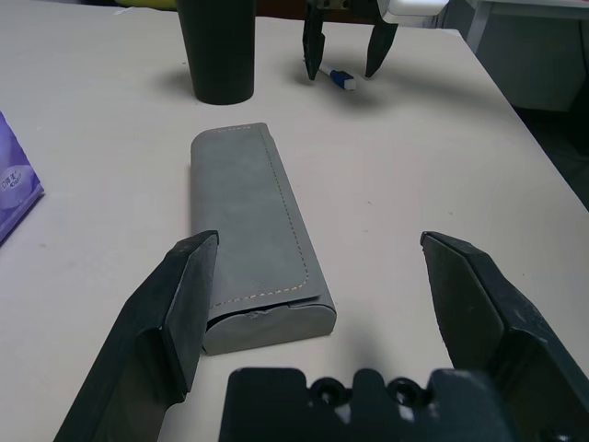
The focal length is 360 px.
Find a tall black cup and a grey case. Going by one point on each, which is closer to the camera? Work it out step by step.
Tall black cup: pixel (217, 27), depth ~ 30.1 cm
Grey case: pixel (271, 298), depth ~ 14.4 cm
Compare the depths: 14.4 < 30.1
Answer: grey case
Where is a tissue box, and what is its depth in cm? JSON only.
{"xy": [21, 189], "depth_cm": 21.1}
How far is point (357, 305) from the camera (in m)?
0.177
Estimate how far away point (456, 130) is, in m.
0.323
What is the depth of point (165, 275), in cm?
9.1
